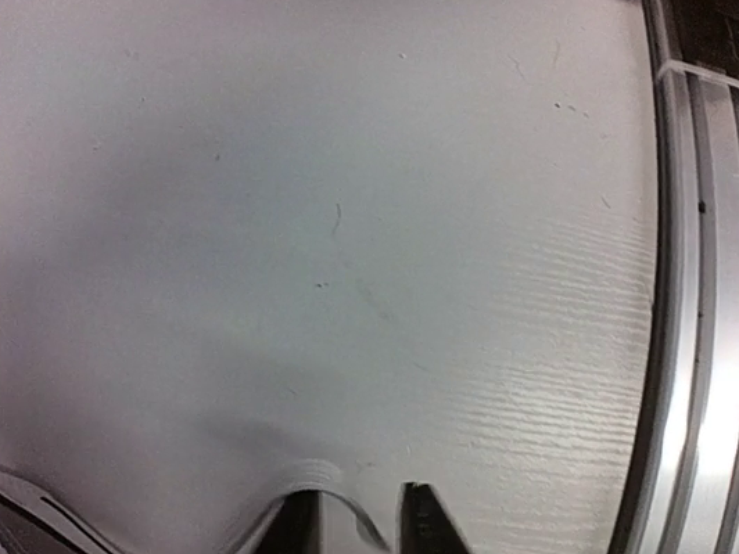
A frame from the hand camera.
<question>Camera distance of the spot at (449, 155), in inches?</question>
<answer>8.5</answer>
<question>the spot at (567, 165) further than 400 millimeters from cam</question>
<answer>No.</answer>
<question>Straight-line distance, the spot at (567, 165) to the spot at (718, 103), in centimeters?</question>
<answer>10.5</answer>
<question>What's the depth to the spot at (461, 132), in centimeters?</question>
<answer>21.9</answer>
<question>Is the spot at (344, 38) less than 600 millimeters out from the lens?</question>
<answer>Yes.</answer>
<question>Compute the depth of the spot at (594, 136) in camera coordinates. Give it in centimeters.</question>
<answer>21.1</answer>
